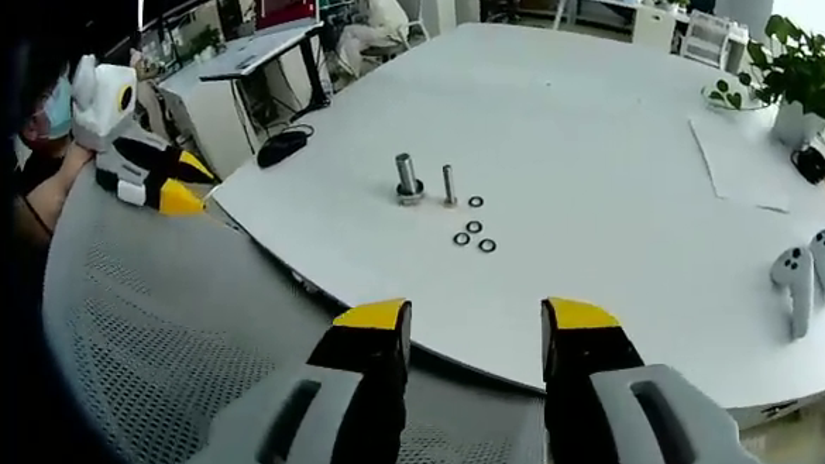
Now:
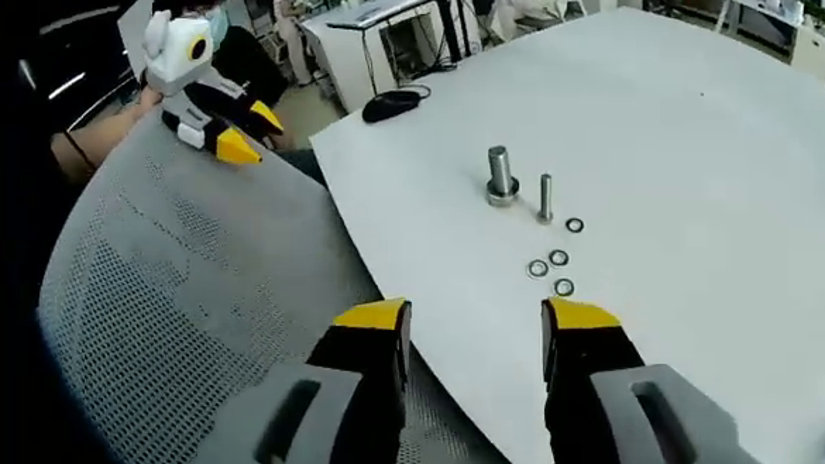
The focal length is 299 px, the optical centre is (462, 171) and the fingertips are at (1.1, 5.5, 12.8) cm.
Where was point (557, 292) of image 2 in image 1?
[483, 250]
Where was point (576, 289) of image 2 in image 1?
[497, 245]
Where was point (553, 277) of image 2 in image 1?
[476, 241]
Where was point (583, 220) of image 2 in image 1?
[481, 197]
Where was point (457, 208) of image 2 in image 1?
[373, 215]
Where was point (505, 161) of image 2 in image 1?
[410, 165]
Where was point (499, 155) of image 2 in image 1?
[405, 161]
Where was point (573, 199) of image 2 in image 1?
[468, 184]
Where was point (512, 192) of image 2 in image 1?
[419, 191]
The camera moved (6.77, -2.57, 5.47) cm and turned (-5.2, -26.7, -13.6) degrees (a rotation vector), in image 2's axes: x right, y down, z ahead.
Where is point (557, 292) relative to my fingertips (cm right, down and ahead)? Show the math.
Match in image 1: (483, 250)
Lens distortion: too large to triangulate
Depth by eye ≈ 23.5 cm
Right of the camera ≈ 8.2 cm
Down from the camera ≈ 10.5 cm
From the fingertips = (right, down, depth) - fingertips = (8.2, 10.5, 23.5) - (1.1, 5.5, 12.8) = (7.1, 5.0, 10.7) cm
Between the fingers? no
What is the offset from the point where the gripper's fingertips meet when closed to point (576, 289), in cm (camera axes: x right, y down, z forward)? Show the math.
Match in image 1: (497, 245)
Lens distortion: too large to triangulate
Depth by eye ≈ 23.2 cm
Right of the camera ≈ 9.8 cm
Down from the camera ≈ 10.3 cm
From the fingertips = (right, down, depth) - fingertips = (9.8, 10.3, 23.2) - (1.1, 5.5, 12.8) = (8.7, 4.8, 10.4) cm
Between the fingers? no
